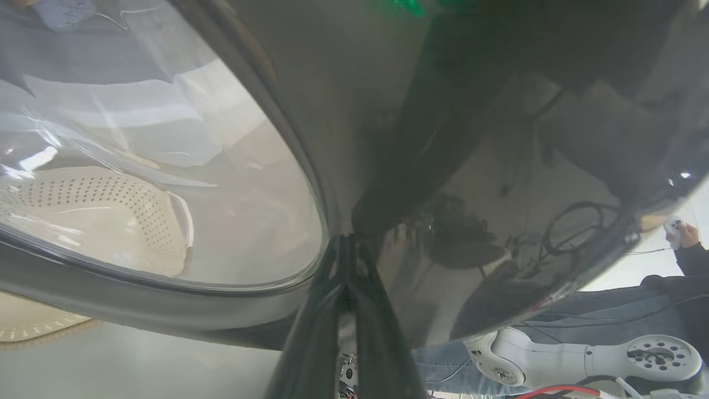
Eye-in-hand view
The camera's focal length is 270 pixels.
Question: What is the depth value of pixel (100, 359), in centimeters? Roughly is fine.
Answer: 39cm

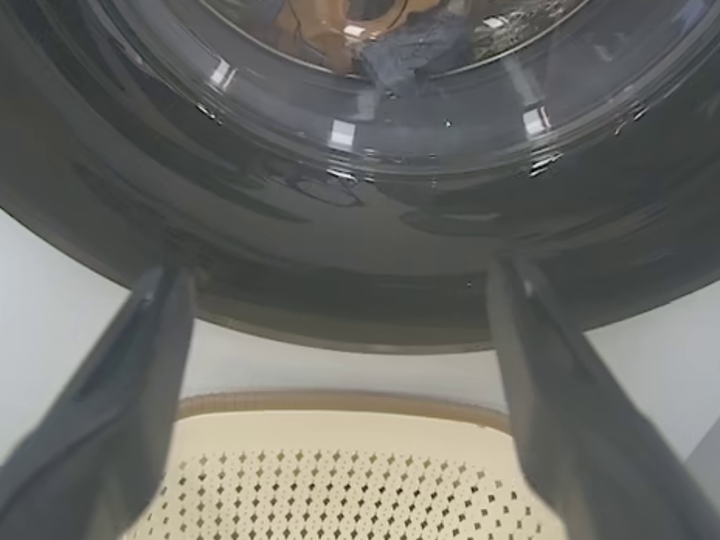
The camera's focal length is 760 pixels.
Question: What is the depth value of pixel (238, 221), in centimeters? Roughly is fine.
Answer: 34cm

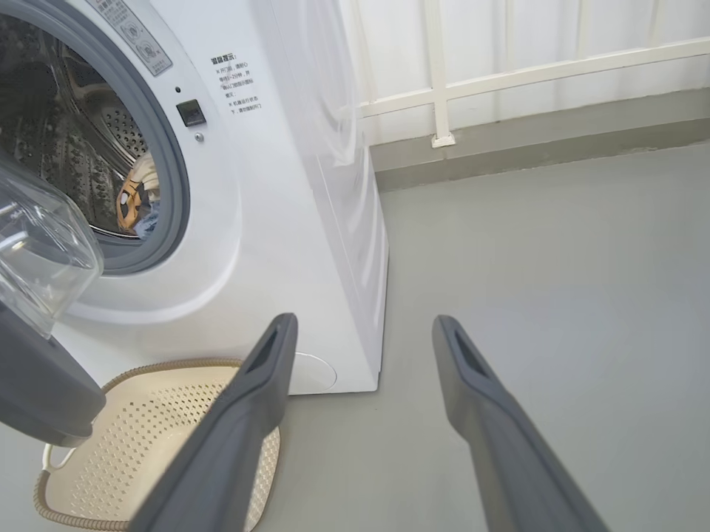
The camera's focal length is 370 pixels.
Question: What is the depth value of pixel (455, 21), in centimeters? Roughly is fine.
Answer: 88cm

